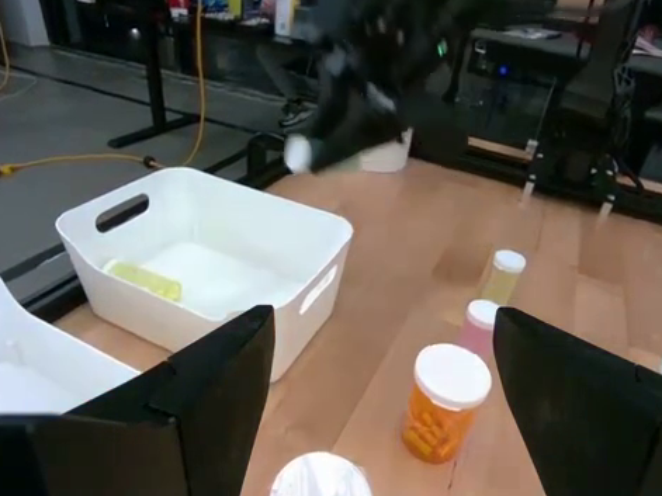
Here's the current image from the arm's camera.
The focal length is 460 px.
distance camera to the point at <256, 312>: 10.2 cm
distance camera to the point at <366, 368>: 34.4 cm
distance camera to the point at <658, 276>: 49.6 cm
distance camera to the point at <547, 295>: 44.6 cm
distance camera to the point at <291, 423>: 29.9 cm
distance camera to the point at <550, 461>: 8.0 cm
